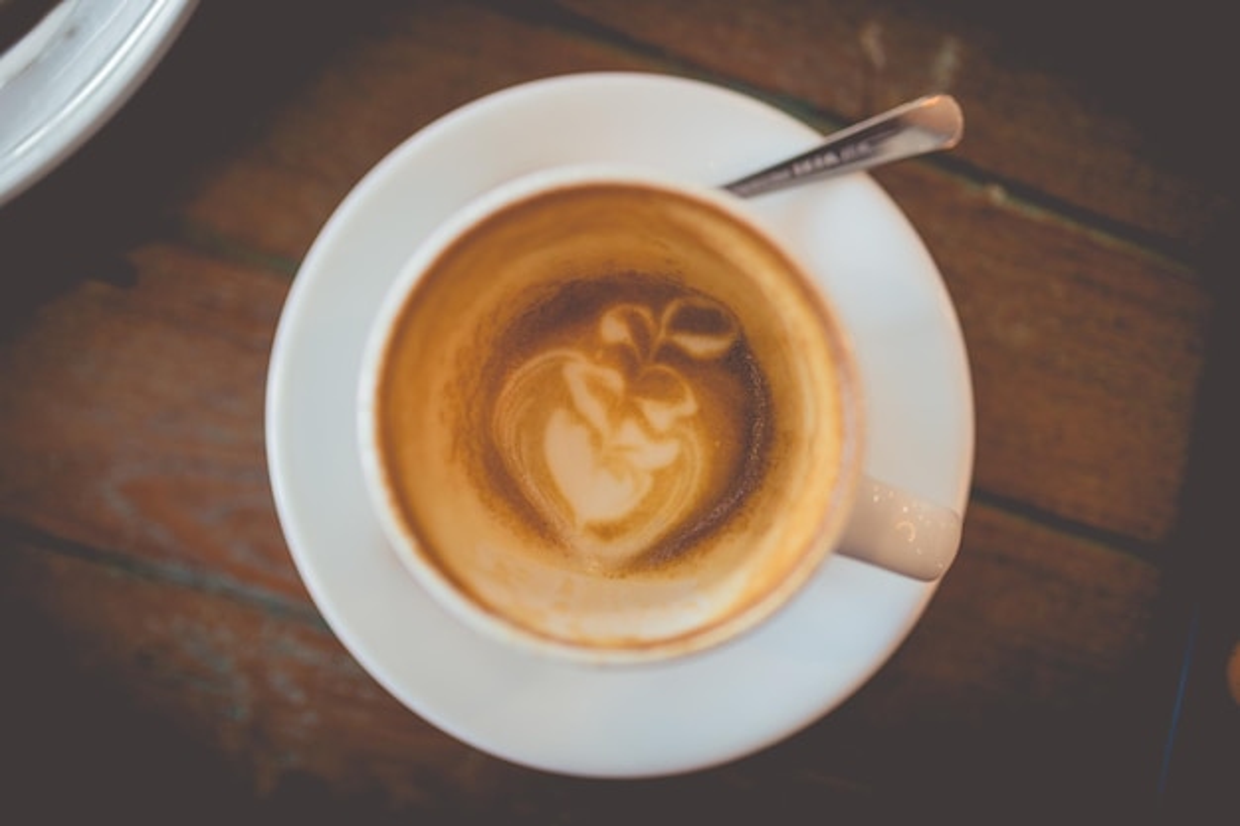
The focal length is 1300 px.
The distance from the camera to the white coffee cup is 28 centimeters.
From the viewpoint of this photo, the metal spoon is 26 centimeters away.
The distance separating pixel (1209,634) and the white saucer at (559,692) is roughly 17 centimeters.
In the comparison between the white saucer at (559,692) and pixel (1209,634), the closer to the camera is the white saucer at (559,692).
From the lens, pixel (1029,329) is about 33 centimeters away.
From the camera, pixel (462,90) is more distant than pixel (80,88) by 5 centimeters.
